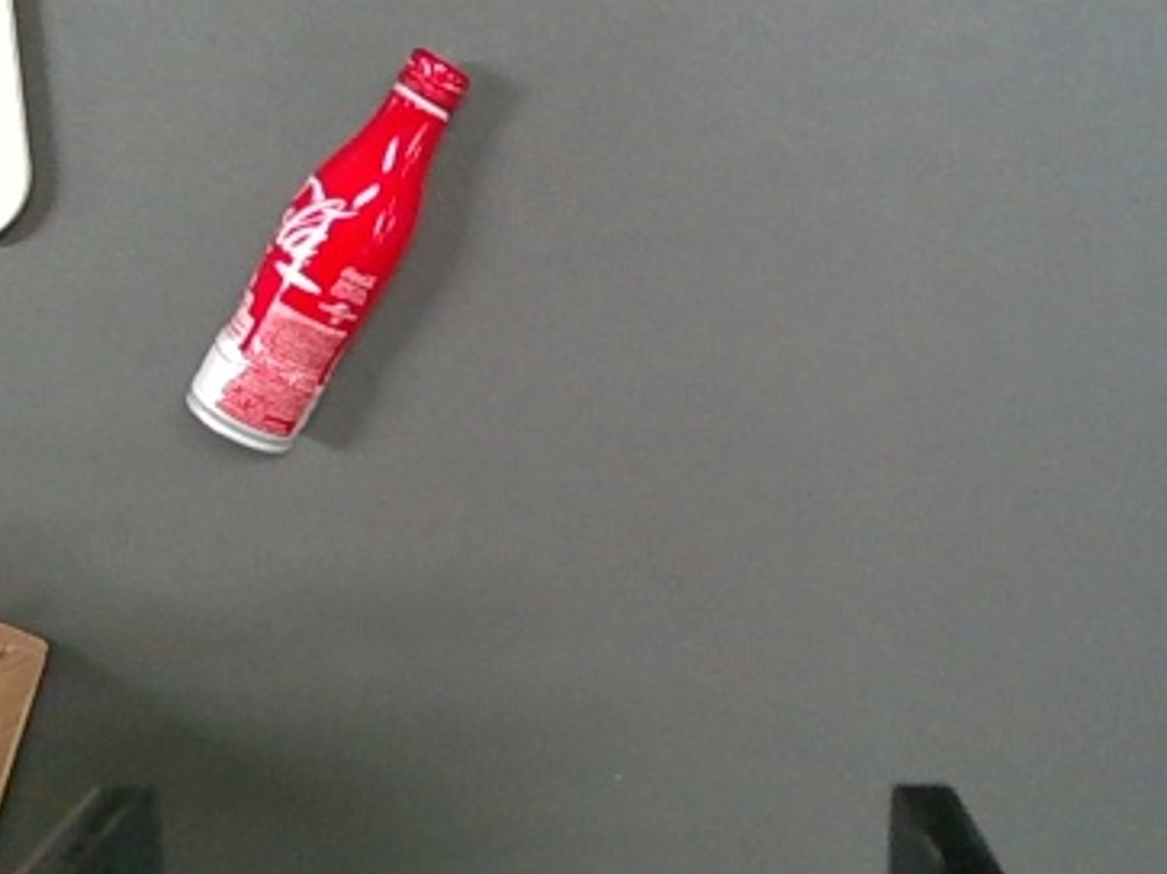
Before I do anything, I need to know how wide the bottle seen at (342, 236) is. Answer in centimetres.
approx. 5.0 cm

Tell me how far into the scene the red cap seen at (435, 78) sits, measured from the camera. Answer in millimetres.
approx. 530 mm

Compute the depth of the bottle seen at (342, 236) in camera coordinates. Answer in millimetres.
approx. 520 mm

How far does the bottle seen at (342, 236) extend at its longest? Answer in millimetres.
approx. 187 mm

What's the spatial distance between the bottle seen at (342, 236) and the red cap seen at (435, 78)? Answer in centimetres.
approx. 7.9 cm

